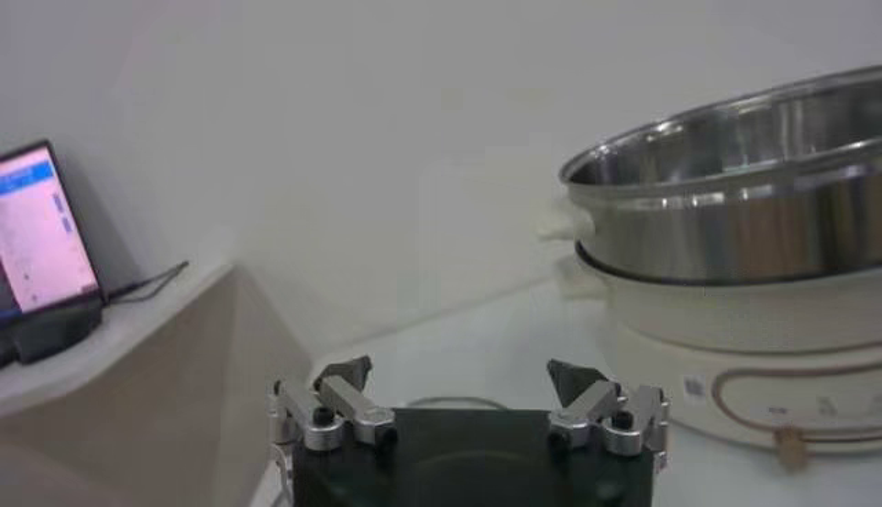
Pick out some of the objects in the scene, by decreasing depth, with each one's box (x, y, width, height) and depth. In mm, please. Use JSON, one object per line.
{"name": "white electric cooker", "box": [557, 255, 325, 198], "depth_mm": 318}
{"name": "stainless steel steamer pot", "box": [560, 66, 322, 219], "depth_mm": 265}

